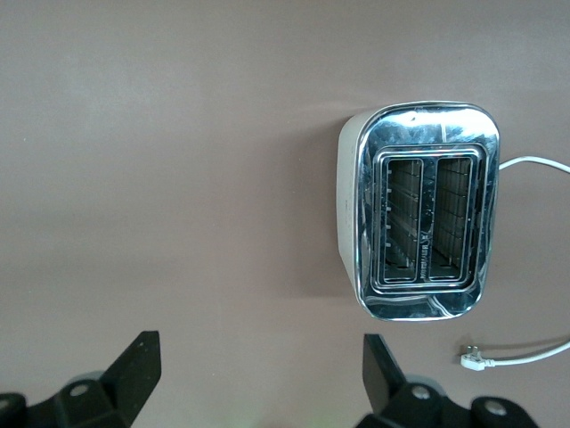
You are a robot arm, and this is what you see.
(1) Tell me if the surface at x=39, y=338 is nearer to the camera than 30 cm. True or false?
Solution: false
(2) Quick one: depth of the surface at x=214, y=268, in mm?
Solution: The camera sees the surface at x=214, y=268 at a depth of 582 mm.
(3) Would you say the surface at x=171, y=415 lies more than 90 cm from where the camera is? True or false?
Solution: false
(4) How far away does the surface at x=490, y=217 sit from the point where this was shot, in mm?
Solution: From where the picture was taken, the surface at x=490, y=217 is about 376 mm away.
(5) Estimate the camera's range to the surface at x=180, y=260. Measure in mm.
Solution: Seen from the camera, the surface at x=180, y=260 lies at a depth of 578 mm.
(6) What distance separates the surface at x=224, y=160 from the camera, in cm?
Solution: In camera coordinates, the surface at x=224, y=160 has a depth of 54 cm.
